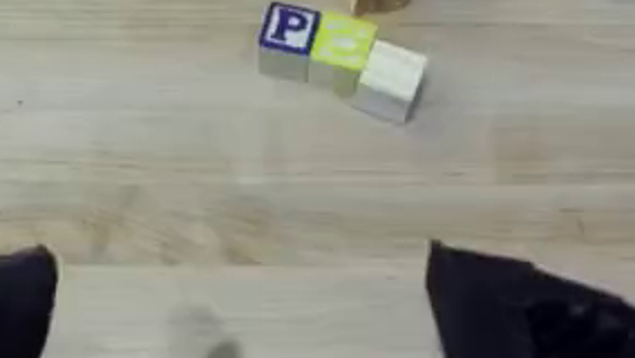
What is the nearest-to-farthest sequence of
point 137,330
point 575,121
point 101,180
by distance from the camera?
point 137,330 → point 101,180 → point 575,121

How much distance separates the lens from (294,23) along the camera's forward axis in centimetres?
45.0

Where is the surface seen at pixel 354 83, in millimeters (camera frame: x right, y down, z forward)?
(19, -52, 453)

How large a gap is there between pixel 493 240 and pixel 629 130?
10.3cm

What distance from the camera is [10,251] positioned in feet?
1.387

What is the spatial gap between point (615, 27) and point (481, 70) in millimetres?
84

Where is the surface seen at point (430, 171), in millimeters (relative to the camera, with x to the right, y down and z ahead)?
(61, -4, 457)

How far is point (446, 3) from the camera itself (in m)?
0.497

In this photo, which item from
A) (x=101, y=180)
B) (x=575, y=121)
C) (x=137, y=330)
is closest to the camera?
(x=137, y=330)

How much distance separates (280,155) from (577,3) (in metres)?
0.201

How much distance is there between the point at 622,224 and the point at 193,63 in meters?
0.251

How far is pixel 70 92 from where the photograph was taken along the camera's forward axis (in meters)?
0.460

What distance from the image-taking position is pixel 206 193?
443 mm

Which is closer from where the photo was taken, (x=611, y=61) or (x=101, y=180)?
(x=101, y=180)

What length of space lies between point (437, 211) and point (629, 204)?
0.338 ft

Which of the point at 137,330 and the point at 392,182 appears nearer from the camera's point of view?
the point at 137,330

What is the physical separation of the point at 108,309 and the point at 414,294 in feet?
0.523

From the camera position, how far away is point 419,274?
17.11 inches

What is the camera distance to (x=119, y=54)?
47.1 cm

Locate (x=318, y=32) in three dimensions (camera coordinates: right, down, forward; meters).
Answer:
(0.000, -0.079, 0.449)

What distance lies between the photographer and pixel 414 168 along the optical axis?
0.457m

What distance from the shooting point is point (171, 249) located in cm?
43.0

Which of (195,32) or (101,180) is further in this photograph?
(195,32)
